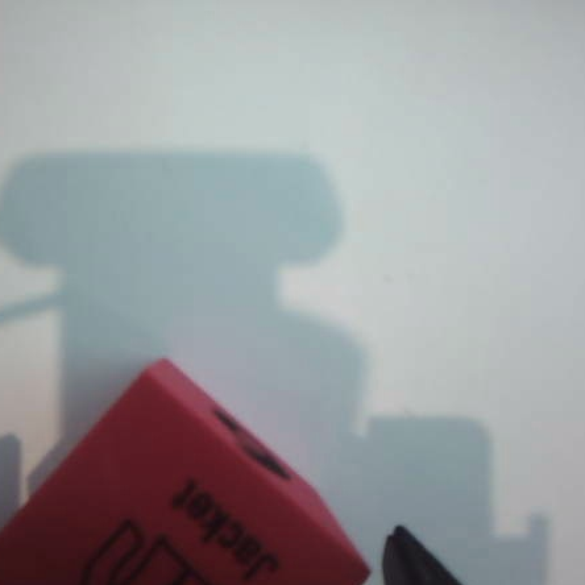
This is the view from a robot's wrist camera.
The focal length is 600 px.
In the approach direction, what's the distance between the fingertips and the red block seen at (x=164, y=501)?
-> 0.2 inches
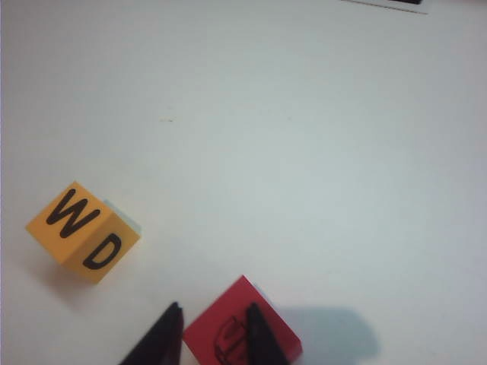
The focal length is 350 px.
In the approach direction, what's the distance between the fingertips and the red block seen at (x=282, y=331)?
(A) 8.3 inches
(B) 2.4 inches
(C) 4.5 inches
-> (B)
